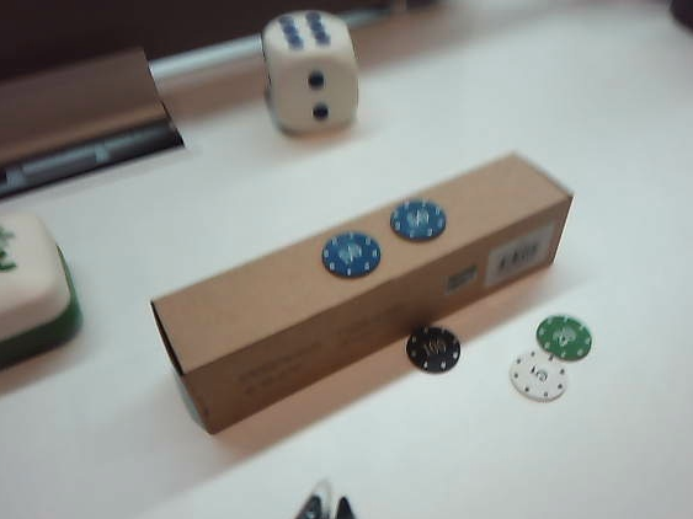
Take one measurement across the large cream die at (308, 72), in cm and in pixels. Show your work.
Real size ≈ 8.5 cm
Edges: (267, 76), (357, 68)
Size in pixels = √((357 - 267)² + (76 - 68)²) = 90 px
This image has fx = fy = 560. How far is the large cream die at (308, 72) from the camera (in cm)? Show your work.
Depth = focal length × real size / size in pixels = 560 × 8.5 / 90 = 52.9 cm
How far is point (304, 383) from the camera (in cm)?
37.7
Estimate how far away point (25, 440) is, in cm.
35.9
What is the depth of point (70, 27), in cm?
54.8
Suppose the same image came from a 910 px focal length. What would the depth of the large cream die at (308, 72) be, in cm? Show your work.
Depth = focal length × real size / size in pixels = 910 × 8.5 / 90 = 85.9 cm
